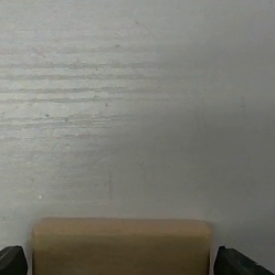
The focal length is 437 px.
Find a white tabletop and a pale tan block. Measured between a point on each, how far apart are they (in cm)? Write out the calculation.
White tabletop: at (122, 100), depth ≈ 14.9 cm
Pale tan block: at (122, 265), depth ≈ 14.3 cm
Gap in the image plane ≈ 5.6 cm
Depth gap = 14.9 − 14.3 = 0.6 cm
Distance = √(gap in the image plane² + depth gap²) = √(5.6² + 0.6²) = 5.6 cm
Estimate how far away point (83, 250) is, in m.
0.14
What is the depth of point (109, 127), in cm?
15.0
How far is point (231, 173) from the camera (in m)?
0.15
